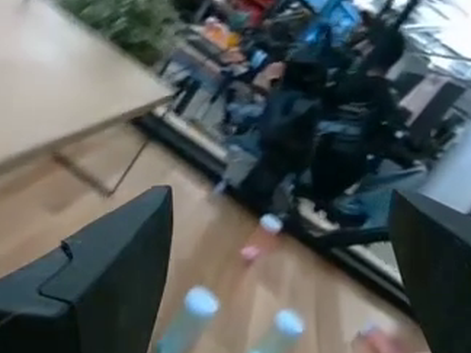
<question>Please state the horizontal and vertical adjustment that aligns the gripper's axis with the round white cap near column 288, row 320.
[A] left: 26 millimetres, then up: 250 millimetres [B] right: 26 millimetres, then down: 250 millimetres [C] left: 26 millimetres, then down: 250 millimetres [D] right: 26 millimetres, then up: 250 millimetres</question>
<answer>B</answer>
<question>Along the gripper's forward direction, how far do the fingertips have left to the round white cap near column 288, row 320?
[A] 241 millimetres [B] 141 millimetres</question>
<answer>A</answer>
